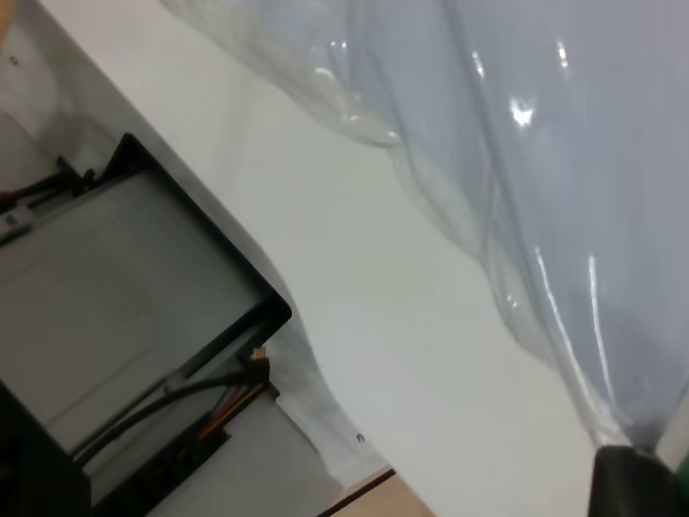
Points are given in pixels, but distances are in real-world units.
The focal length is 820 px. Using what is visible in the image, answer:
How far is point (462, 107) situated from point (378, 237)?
0.05 metres

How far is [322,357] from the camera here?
258mm

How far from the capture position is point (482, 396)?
0.23m

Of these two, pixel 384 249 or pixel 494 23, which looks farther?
pixel 384 249

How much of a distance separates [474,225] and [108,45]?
0.391 feet

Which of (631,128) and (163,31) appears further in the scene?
(163,31)

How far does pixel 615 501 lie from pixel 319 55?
130 mm

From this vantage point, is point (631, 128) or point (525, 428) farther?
point (525, 428)

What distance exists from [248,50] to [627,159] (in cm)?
9.9

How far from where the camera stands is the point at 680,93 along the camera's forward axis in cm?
15.8

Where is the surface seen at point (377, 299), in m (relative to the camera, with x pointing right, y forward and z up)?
(0.009, 0.231, -0.012)

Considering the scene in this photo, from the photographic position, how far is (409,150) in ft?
0.65

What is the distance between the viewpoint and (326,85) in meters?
0.20

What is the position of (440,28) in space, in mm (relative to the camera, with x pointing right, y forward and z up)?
(21, 179, 49)

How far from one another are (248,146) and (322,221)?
29 millimetres

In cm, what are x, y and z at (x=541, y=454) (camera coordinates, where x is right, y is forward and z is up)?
(5.5, 22.6, -5.4)

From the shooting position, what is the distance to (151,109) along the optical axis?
243 mm

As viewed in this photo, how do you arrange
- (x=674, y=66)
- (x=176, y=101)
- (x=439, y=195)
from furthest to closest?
(x=176, y=101) > (x=439, y=195) > (x=674, y=66)

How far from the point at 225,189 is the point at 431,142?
74 millimetres

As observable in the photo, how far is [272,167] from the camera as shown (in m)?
0.23

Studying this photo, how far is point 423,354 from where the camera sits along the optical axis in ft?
0.76

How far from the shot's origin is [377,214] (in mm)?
215

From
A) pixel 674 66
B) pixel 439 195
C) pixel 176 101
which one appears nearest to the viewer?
pixel 674 66
